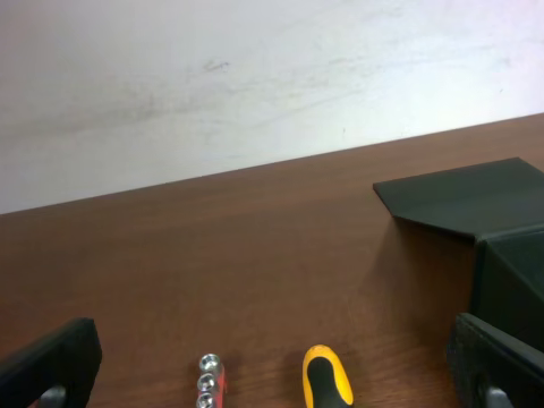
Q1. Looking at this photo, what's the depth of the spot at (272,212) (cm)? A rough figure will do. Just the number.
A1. 49

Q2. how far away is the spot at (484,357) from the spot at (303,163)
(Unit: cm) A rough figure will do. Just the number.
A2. 54

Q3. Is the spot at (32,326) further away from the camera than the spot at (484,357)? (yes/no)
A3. yes

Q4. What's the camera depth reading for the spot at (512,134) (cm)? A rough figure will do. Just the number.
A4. 58

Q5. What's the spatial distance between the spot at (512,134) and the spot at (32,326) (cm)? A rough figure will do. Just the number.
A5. 70

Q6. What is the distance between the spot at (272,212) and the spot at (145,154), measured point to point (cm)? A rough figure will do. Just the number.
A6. 26

